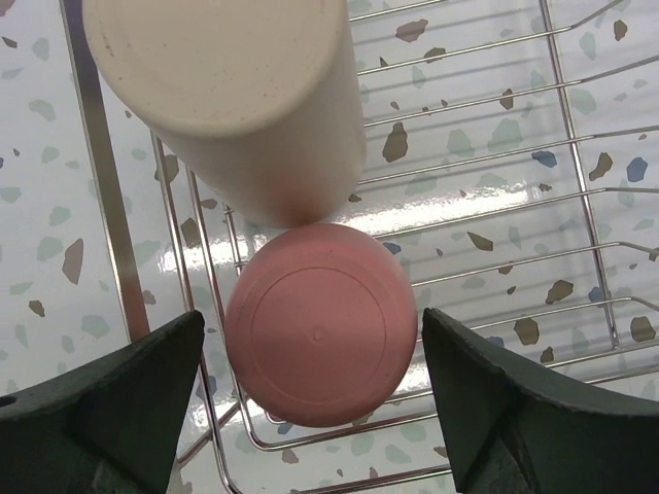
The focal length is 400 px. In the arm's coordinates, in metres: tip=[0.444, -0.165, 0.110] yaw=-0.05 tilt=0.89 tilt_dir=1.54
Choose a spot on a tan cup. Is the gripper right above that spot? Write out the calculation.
Tan cup: at (243, 84)
Going straight down, the gripper lands at: (313, 316)
Offset right in the image ~ -0.012 m
Offset up in the image ~ 0.058 m
Image right, in the arm's axes = (cos(yaw), sin(yaw)) = (cos(-0.05), sin(-0.05)) = (0.999, -0.050)
Image up, in the arm's axes = (-sin(yaw), cos(yaw)) = (0.050, 0.999)
Move = offset right * image right + offset up * image up = -0.012 * (0.999, -0.050) + 0.058 * (0.050, 0.999) = (-0.009, 0.059) m
Goal = tip + move = (0.444, -0.165) + (-0.009, 0.059) = (0.435, -0.106) m
Distance to move = sqrt((-0.009)**2 + 0.059**2) = 0.060 m
Lined up (within 0.02 m)? 0.060 >= 0.02, so no
